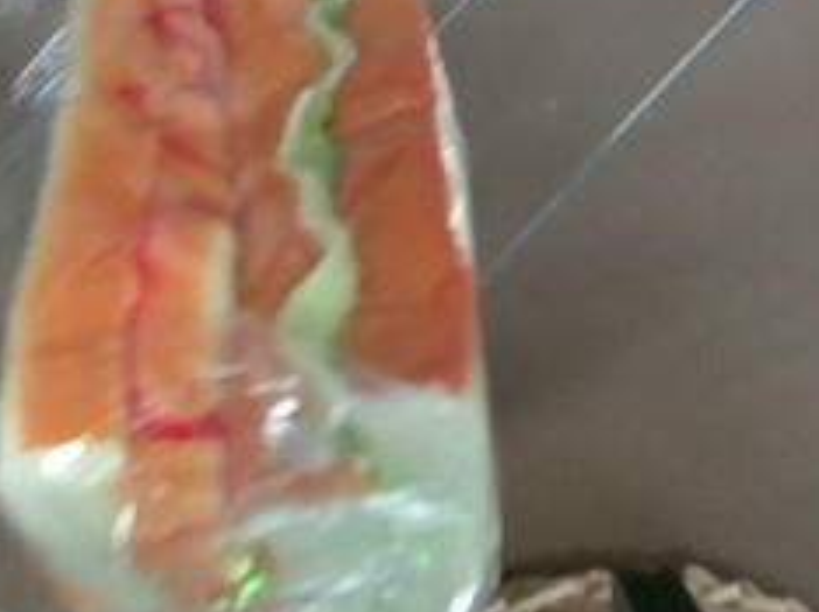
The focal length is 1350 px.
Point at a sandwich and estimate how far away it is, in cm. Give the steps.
Pixel: (257, 295)
Endpoints: (11, 311), (471, 262)
Apparent size = √((471 - 11)² + (311 - 262)²) = 463 px
True size ≈ 4.8 cm
Distance from the camera = focal length × true size / apparent size = 1350 × 4.8 / 463 = 14.0 cm
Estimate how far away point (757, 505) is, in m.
0.412
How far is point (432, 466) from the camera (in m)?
0.132
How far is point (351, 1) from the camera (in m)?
0.181
